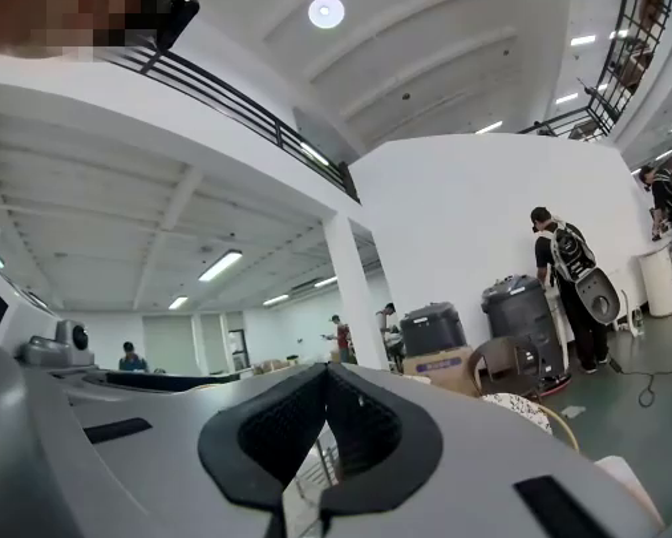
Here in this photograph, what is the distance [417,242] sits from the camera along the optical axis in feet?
8.174

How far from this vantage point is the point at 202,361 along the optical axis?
421.2 cm

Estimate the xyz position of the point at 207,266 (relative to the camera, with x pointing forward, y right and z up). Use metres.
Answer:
(2.921, -2.098, 0.039)

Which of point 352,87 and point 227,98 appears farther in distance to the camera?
point 352,87

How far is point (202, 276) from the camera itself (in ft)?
8.585

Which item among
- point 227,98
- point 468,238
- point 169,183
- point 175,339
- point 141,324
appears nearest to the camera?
point 169,183

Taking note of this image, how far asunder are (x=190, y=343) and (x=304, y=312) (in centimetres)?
327.2

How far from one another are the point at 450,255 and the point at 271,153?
7.257ft

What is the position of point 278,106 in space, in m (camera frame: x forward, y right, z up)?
(2.431, -0.836, 2.432)

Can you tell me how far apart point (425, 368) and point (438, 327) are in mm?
375

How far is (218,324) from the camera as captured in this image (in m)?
4.858

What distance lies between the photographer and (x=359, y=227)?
8.706 feet

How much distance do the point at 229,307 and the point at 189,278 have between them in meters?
1.928

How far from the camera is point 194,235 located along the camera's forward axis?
196.4 centimetres

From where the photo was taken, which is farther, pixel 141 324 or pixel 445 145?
pixel 141 324

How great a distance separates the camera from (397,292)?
259.9 centimetres

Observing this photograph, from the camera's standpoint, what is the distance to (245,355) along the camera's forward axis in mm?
4978

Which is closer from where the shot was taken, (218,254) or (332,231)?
(332,231)

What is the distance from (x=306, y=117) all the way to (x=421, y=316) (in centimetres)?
427.1

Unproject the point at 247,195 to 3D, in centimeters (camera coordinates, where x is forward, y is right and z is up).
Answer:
(180.4, -86.9, 72.6)

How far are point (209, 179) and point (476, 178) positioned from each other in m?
2.936

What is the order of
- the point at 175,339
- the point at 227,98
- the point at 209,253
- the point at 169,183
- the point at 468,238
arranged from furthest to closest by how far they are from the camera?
the point at 175,339, the point at 209,253, the point at 468,238, the point at 227,98, the point at 169,183

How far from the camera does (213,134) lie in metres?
1.009
